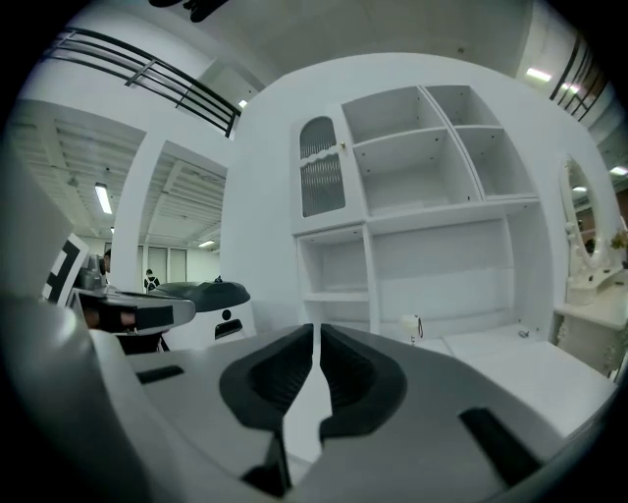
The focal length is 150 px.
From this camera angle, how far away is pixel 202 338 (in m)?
0.526

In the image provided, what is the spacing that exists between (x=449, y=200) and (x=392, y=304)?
1.852 feet

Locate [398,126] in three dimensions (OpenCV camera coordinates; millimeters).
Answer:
(484, -735, 652)

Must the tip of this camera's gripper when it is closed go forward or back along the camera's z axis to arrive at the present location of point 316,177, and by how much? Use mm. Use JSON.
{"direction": "forward", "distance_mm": 481}

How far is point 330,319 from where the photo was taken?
778mm

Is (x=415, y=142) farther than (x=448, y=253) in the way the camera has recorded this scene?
No

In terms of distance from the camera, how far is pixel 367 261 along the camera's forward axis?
482 millimetres

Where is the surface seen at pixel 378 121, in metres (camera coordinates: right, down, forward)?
(0.353, -0.743, 0.652)

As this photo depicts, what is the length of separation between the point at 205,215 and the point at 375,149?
419.1 cm

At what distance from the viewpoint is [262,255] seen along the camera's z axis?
1.088m

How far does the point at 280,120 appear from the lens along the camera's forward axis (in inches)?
45.38

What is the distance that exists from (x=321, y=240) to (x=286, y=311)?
1.915ft

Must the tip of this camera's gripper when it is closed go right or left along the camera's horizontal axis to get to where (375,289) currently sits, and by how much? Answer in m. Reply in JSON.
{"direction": "right", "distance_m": 0.209}

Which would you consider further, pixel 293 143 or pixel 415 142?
pixel 293 143

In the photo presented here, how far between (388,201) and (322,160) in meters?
0.376

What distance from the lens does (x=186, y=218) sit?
10.616 feet

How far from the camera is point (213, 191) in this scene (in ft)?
7.770

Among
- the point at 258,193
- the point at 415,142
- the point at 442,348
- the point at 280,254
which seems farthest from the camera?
the point at 258,193

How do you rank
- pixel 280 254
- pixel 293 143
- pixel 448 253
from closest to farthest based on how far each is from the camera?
pixel 448 253 < pixel 293 143 < pixel 280 254

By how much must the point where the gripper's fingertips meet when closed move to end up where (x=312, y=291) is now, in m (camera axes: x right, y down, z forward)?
(-0.011, 0.129, 0.553)

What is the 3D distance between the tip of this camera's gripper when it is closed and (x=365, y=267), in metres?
0.660

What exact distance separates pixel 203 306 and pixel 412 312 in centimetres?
98.3

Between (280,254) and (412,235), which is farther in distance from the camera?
(280,254)

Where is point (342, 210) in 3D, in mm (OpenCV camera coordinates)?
(95, -146, 519)

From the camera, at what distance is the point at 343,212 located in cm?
51.7

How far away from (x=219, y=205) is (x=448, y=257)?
12.560 ft

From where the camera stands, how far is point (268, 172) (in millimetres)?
1133
